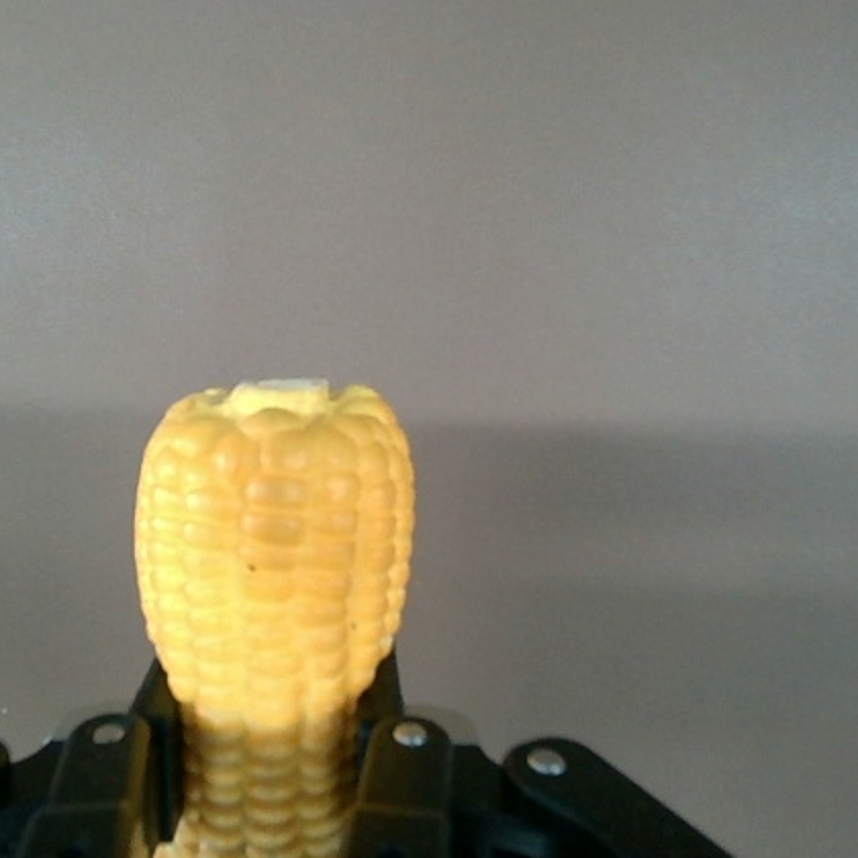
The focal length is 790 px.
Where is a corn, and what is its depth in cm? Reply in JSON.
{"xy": [274, 497], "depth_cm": 12.3}
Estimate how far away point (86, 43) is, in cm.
27.1
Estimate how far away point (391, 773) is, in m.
0.107
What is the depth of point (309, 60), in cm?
26.8
